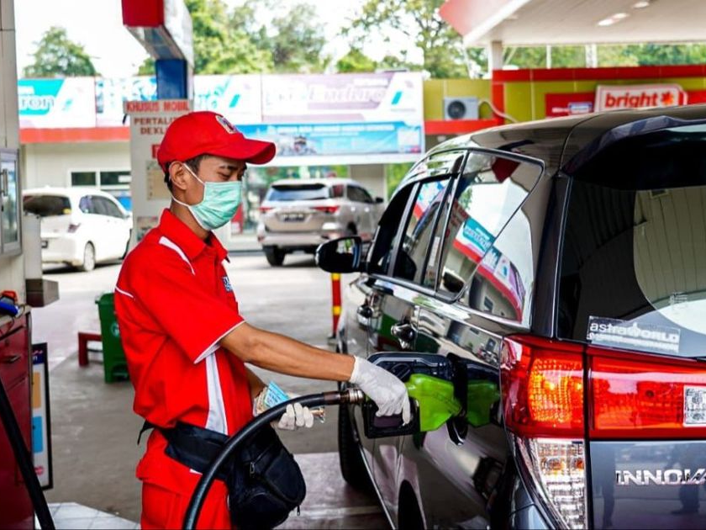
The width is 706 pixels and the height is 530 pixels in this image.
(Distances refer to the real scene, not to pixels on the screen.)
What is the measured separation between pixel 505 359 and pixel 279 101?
24.6 meters

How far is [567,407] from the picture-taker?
7.66ft

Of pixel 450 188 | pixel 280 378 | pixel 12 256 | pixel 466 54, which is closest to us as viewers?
pixel 450 188

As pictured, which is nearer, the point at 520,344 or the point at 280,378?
the point at 520,344

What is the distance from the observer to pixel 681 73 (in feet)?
78.1

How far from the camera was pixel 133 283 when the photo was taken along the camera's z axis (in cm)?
270

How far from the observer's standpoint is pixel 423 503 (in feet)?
10.3

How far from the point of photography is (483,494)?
8.50 ft

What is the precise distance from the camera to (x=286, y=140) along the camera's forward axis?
26.6 metres

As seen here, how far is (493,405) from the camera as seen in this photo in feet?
8.39

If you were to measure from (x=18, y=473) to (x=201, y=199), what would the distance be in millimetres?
2281

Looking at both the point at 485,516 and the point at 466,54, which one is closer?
the point at 485,516

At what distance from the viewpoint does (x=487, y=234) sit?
2.99 m

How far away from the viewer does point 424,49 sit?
4697 centimetres

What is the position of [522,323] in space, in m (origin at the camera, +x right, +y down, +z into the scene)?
(0.40, 0.14, 2.53)

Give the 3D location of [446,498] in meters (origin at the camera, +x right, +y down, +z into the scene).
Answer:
(0.25, 0.63, 2.89)

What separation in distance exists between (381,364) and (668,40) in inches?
838

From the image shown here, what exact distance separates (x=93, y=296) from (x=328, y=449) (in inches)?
448

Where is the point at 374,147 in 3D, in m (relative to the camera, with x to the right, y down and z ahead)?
(0.54, -2.94, 26.63)

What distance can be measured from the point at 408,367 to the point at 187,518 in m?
0.67

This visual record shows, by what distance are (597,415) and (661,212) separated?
21.2 inches

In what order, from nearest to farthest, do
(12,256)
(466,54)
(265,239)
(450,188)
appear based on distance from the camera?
(450,188), (12,256), (265,239), (466,54)

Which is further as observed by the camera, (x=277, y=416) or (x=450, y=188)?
(x=450, y=188)
